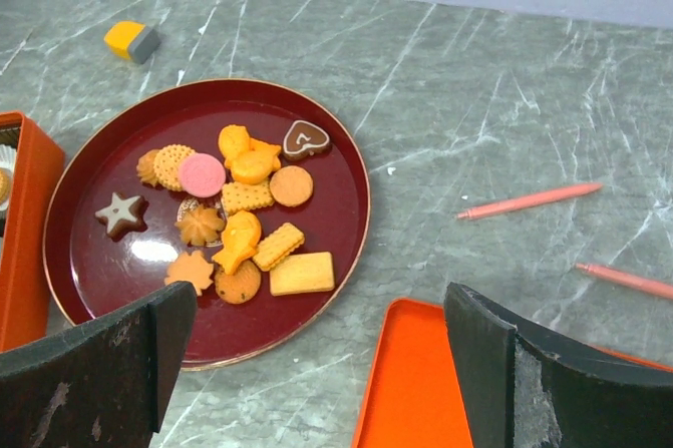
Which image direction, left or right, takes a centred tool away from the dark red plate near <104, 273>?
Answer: Right
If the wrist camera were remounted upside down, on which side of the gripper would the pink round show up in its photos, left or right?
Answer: Right
